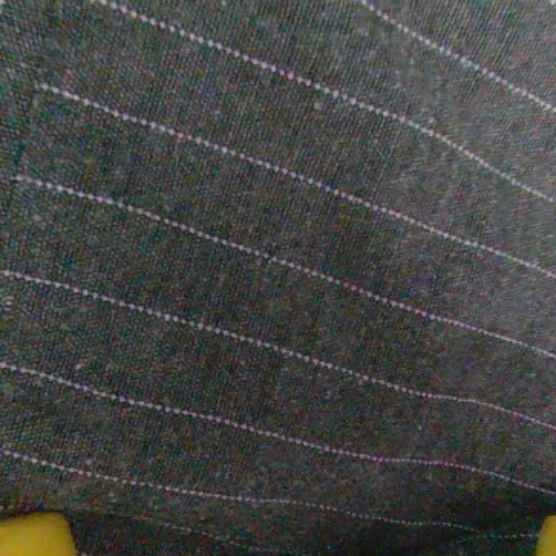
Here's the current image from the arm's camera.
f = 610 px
Could you tell me the side and height adjustment to line the gripper up with the fabric @ (x=305, y=268)? Answer: Right 0.0 in / up 1.6 in
From the fingertips, how far forward (along the gripper axis) is the fabric @ (x=305, y=268)? Answer: 0.5 in
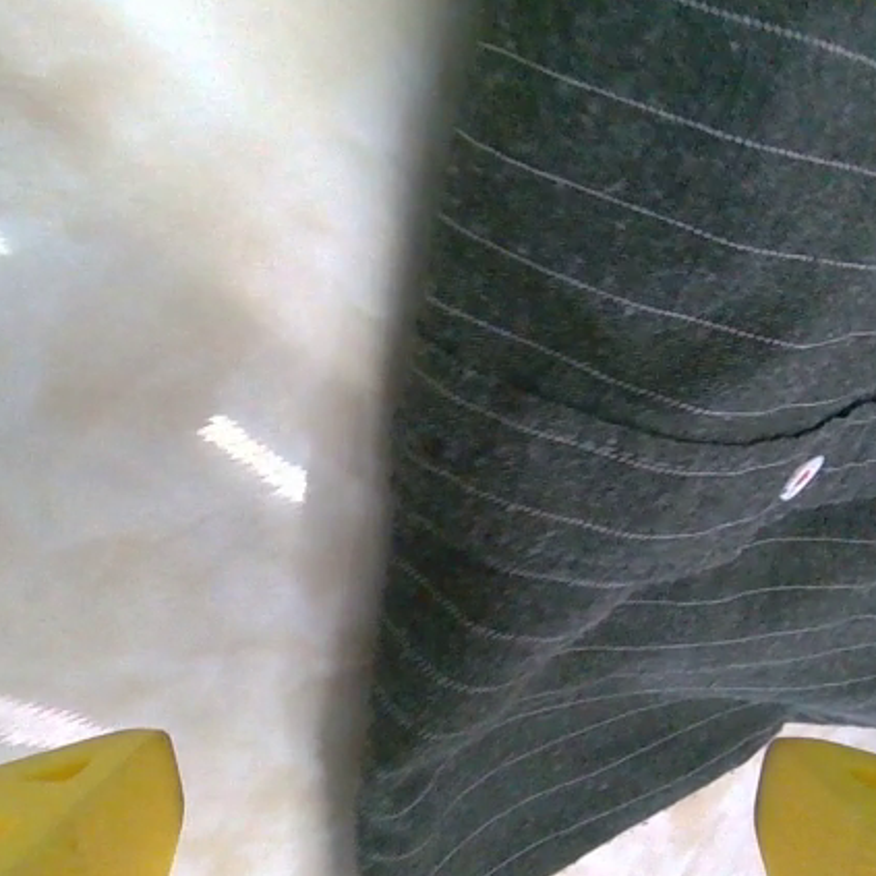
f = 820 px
Could you tell me the side and height adjustment to line the gripper up with the dark charcoal shirt @ (x=769, y=222)? Answer: Right 1.5 in / up 2.2 in
From the fingertips, how far forward (along the gripper axis) is the dark charcoal shirt @ (x=769, y=222)? Answer: 1.5 in
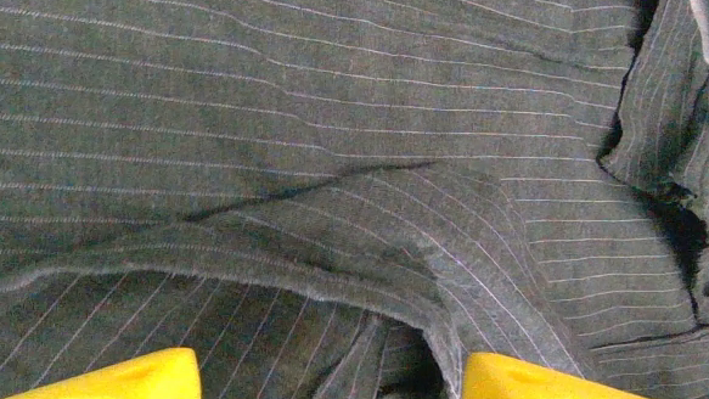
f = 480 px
Could you tell me the side and height adjustment to line the gripper up with the striped cloth @ (x=288, y=141)? Answer: Left 0.7 in / up 0.2 in
From the fingertips, how far forward (along the gripper axis) is the striped cloth @ (x=288, y=141)? Answer: 4.7 in
